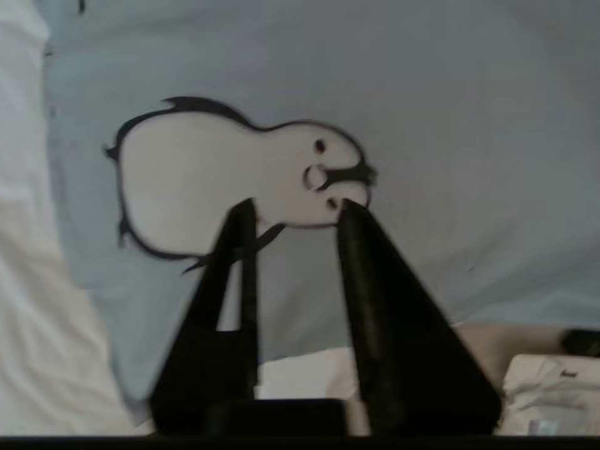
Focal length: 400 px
Of pixel <30, 309> and pixel <545, 383>, the camera is farther from pixel <545, 383>.
From where the picture was taken, pixel <557, 357> is about 0.436 m away.
The real-world distance between pixel <585, 372> and pixel <545, 383> is approximately 0.043 m.
From where the picture was taken, pixel <122, 274> is about 0.382 m away.
Pixel <122, 274> and pixel <124, 240> are 0.033 m apart.
